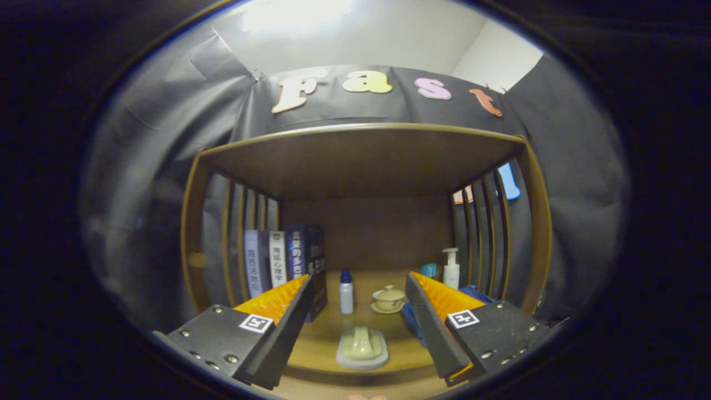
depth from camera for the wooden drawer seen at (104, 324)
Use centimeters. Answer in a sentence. This image doesn't seem to have a wooden drawer in it.
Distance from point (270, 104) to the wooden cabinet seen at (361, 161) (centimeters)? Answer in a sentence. The direct distance between the wooden cabinet seen at (361, 161) and point (270, 104) works out to 73.1 cm.
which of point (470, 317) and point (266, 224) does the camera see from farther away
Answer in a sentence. Comparing point (266, 224) and point (470, 317), the more distant object is point (266, 224).
